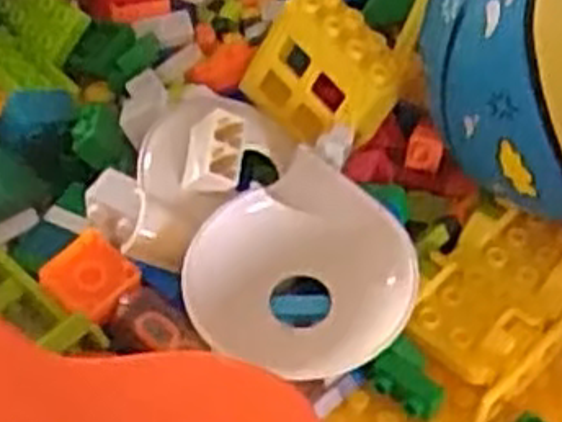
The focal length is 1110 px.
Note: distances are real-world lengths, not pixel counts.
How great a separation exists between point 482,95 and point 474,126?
0.063 ft

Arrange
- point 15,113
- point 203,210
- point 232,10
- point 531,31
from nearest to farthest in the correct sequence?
point 531,31 → point 203,210 → point 15,113 → point 232,10

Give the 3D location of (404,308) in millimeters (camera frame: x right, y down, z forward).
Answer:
(49, 39, 452)

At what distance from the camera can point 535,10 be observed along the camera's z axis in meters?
0.43

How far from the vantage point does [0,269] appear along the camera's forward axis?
0.51 m

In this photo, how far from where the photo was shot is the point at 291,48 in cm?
54.6

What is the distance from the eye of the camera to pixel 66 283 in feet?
1.59

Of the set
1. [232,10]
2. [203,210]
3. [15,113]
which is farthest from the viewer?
[232,10]

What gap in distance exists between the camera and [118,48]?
62.2 cm

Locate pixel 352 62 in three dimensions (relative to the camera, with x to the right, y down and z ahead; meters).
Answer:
(0.032, -0.067, 0.523)

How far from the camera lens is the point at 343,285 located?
0.48 m

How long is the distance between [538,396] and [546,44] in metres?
0.15

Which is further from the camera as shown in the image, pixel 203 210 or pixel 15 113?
pixel 15 113

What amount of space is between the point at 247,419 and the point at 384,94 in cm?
18.7

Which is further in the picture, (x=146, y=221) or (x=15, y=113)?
(x=15, y=113)

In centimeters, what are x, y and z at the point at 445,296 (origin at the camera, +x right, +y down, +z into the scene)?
(7.0, 3.7, 48.8)

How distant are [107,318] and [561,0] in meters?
0.22

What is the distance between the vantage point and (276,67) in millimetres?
551

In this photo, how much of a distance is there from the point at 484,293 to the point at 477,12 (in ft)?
0.39

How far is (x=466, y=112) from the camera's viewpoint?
0.47 meters

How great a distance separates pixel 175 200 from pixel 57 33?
0.631 feet

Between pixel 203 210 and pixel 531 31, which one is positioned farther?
pixel 203 210

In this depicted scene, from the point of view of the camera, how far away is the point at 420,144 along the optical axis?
0.54 metres
